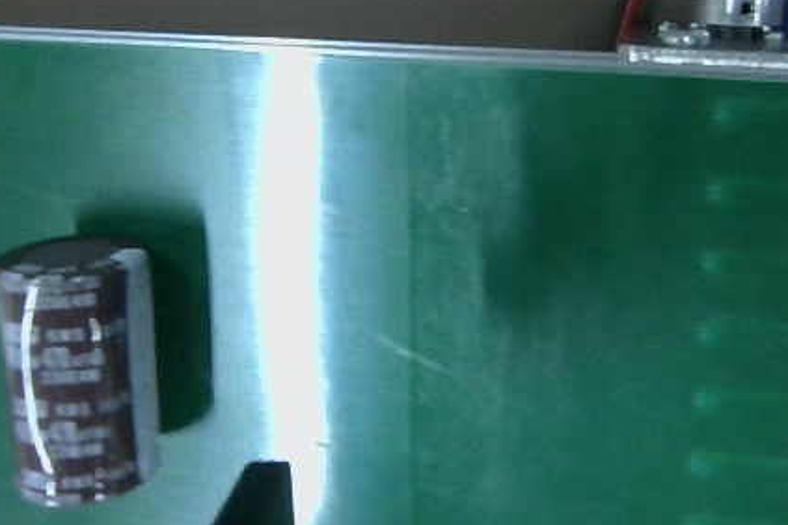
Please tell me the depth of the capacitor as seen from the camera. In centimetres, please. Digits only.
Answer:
18.1
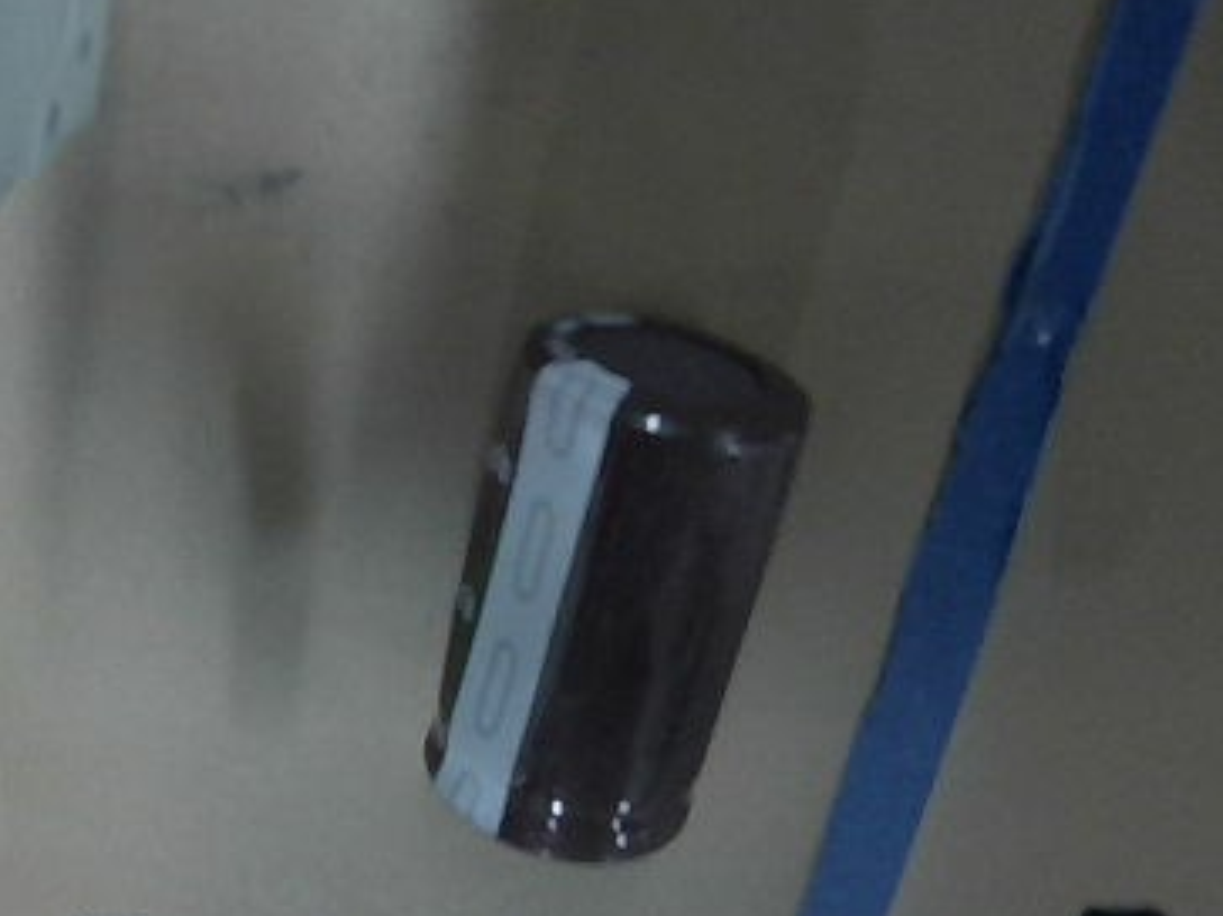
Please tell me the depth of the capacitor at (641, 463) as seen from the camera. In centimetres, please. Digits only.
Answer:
14.9
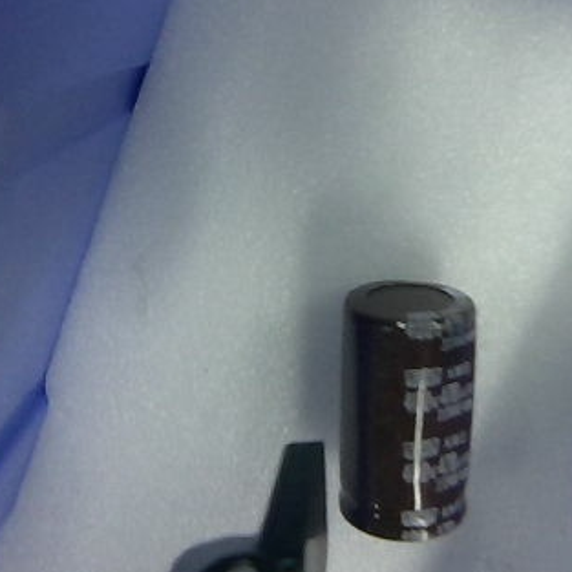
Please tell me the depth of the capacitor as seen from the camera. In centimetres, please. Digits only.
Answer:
17.9
